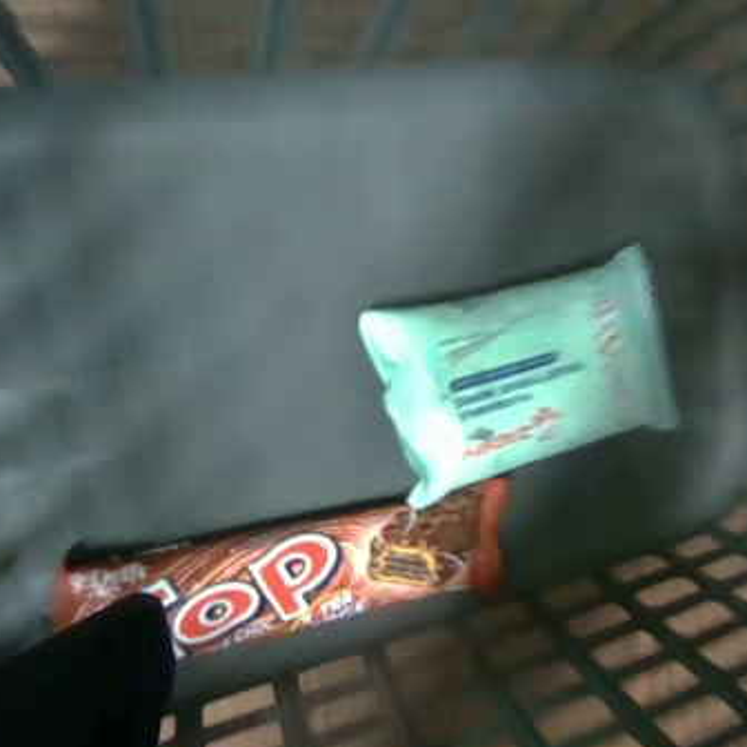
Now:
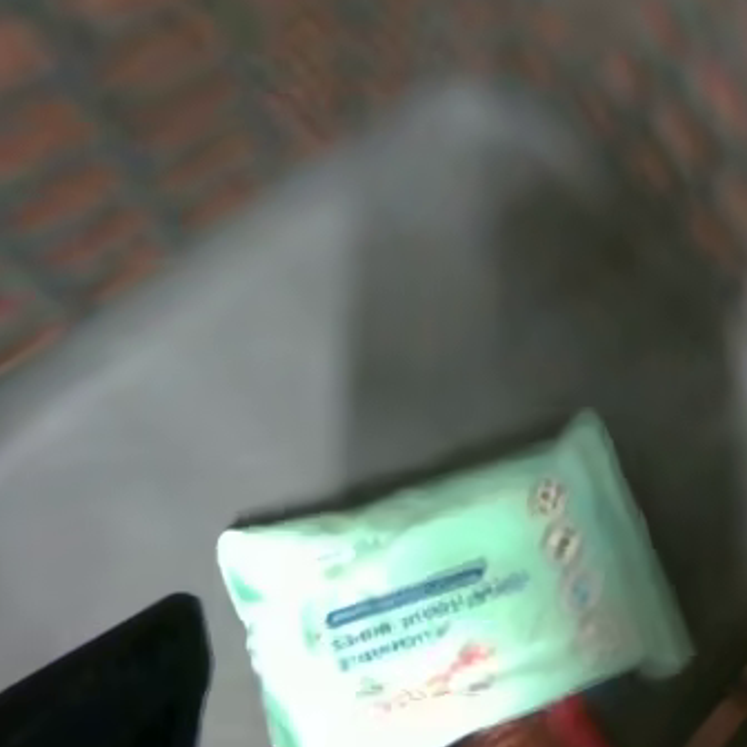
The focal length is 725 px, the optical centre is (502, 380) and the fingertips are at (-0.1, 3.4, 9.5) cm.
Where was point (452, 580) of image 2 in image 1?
[536, 363]
